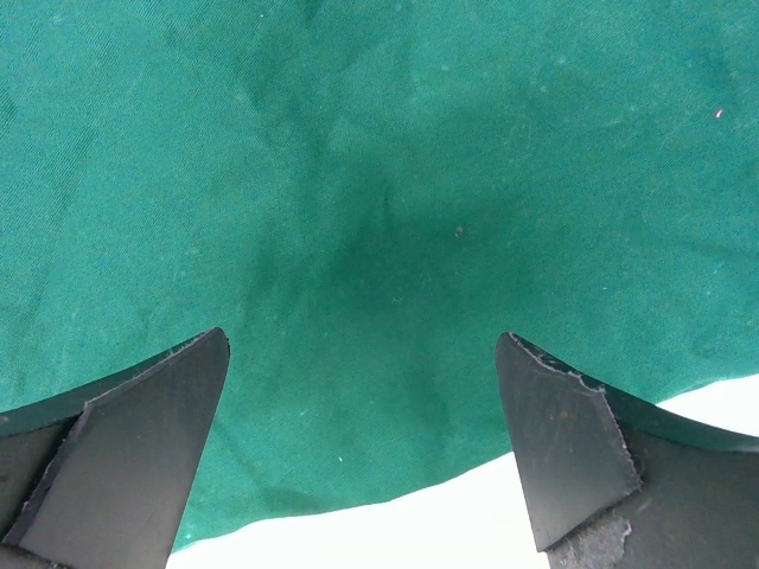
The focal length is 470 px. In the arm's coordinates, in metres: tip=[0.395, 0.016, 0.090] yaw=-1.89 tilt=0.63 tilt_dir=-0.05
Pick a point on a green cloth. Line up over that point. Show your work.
Green cloth: at (370, 189)
Going straight down, the gripper lands at: (390, 293)
Error right in the image ≈ -0.009 m
Error up in the image ≈ 0.044 m
Image right, in the arm's axes = (cos(yaw), sin(yaw)) = (cos(-1.89), sin(-1.89)) = (-0.314, -0.949)
Image up, in the arm's axes = (-sin(yaw), cos(yaw)) = (0.949, -0.314)
Move = error right * image right + error up * image up = -0.009 * (-0.314, -0.949) + 0.044 * (0.949, -0.314) = (0.045, -0.005) m
Target = tip + move = (0.395, 0.016) + (0.045, -0.005) = (0.440, 0.011) m
Distance to move = sqrt(0.045^2 + (-0.005)^2) = 0.045 m
Lined up before moving (within 0.02 m)? 0.045 >= 0.02, so no
